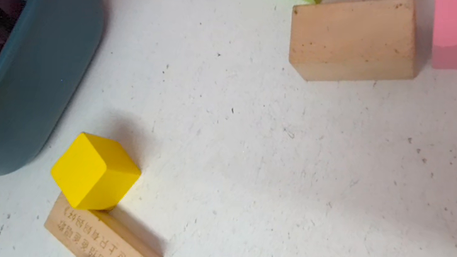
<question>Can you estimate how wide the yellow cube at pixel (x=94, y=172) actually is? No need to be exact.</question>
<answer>roughly 4 centimetres</answer>
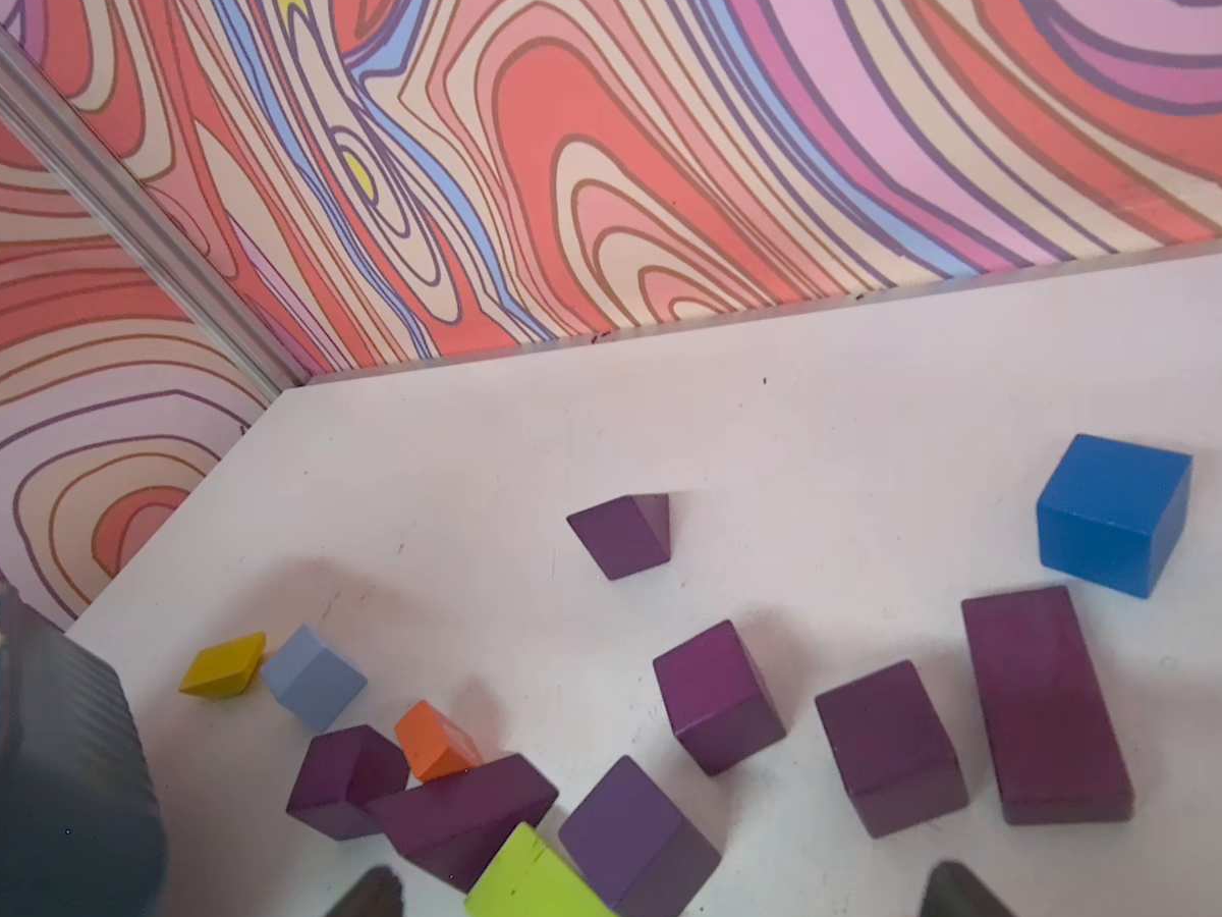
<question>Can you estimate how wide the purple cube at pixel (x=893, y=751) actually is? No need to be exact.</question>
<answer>roughly 3 centimetres</answer>
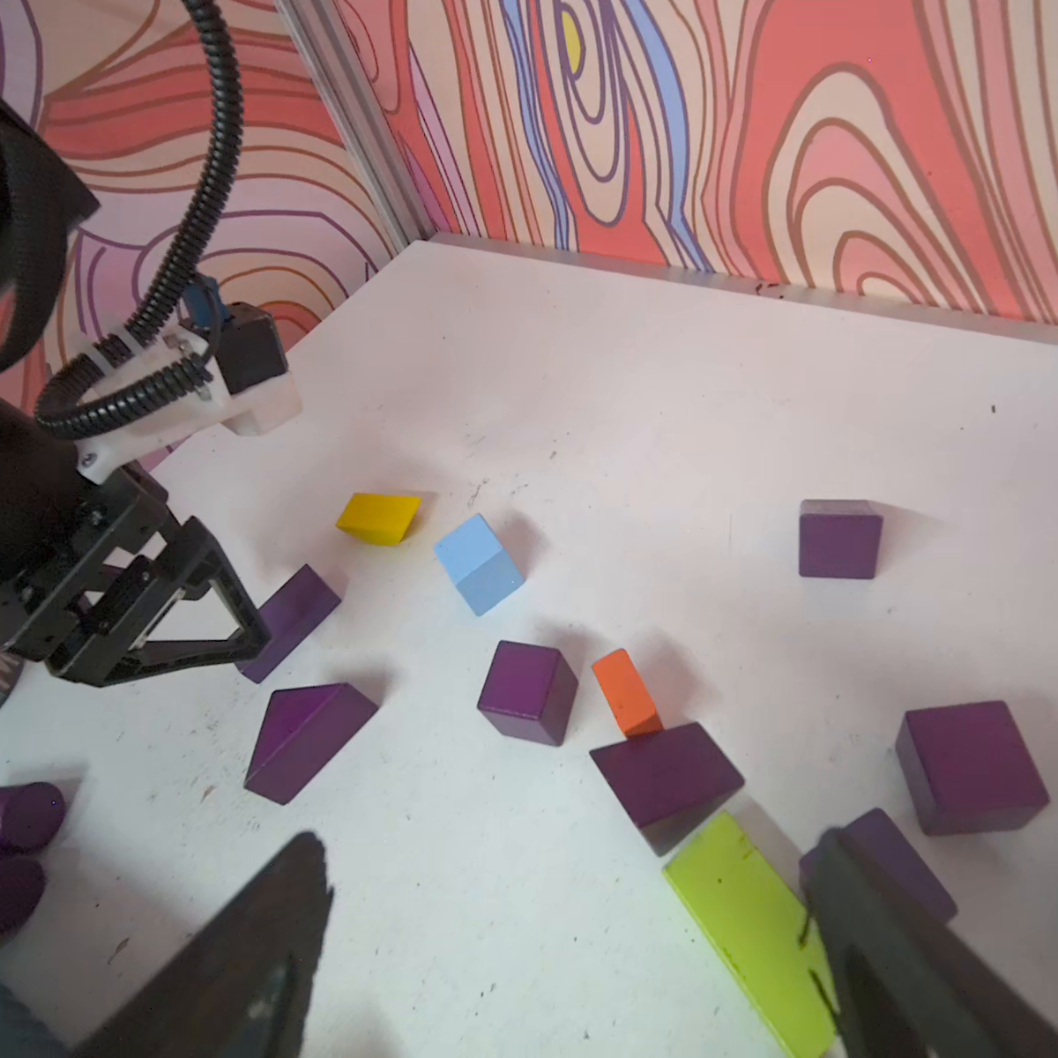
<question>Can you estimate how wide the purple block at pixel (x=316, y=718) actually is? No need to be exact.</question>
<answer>roughly 4 centimetres</answer>
